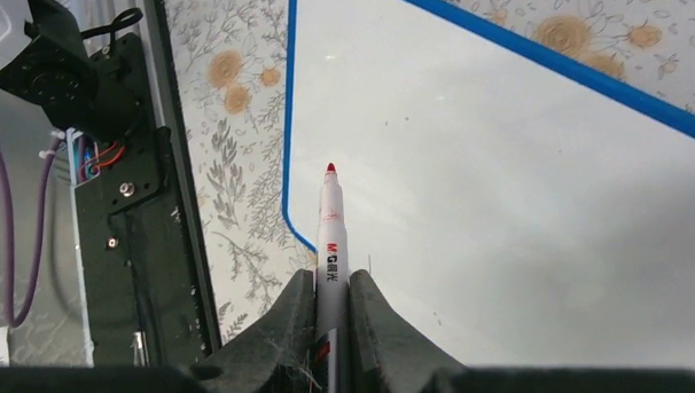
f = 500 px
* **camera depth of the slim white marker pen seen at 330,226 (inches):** 6.2
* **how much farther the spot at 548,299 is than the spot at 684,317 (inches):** 1.7
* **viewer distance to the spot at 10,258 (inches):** 19.4
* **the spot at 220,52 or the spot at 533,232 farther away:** spot at 220,52
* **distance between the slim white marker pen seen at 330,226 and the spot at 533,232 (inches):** 4.6
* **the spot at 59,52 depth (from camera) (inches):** 15.4
